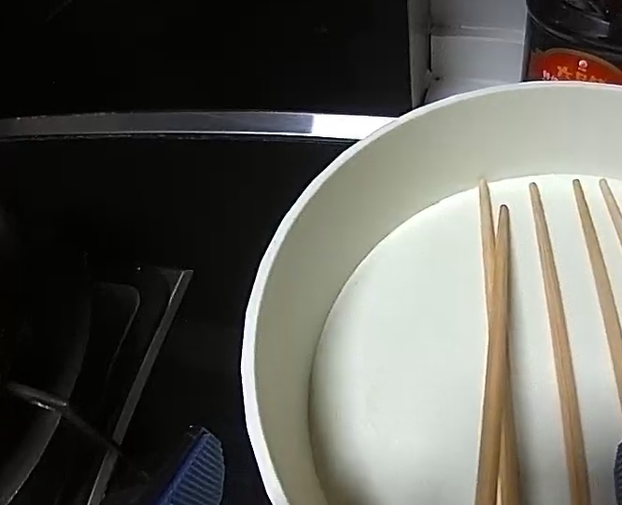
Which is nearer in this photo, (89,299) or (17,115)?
(89,299)

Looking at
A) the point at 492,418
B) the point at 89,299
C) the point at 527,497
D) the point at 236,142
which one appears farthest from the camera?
the point at 236,142

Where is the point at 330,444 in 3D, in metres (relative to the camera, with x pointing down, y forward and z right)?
(0.078, 0.224, 0.006)

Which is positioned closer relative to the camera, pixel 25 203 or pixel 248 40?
pixel 248 40

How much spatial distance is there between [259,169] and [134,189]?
0.094 m

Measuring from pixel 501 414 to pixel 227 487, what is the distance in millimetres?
128

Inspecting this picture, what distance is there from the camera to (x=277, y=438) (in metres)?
0.188

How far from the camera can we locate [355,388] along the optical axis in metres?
0.239

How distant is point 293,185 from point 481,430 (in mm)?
210

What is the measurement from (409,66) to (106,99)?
25.2 cm

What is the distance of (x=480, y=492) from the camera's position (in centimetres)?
19.5

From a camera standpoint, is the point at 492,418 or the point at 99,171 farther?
the point at 99,171

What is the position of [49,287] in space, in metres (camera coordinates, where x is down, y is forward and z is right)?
(0.016, 0.281, -0.139)

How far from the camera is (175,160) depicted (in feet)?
1.356

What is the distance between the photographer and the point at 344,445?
0.730 ft

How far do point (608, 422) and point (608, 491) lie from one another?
31mm

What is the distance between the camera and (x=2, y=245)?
246 millimetres

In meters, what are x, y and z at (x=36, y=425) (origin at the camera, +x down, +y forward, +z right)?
(0.073, 0.227, -0.125)

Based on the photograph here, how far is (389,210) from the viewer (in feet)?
0.930

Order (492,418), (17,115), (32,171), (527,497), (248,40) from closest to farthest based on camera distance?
(527,497)
(492,418)
(248,40)
(32,171)
(17,115)

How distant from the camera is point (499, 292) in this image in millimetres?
253

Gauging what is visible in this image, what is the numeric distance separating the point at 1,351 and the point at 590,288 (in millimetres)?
277

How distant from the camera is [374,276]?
275 millimetres
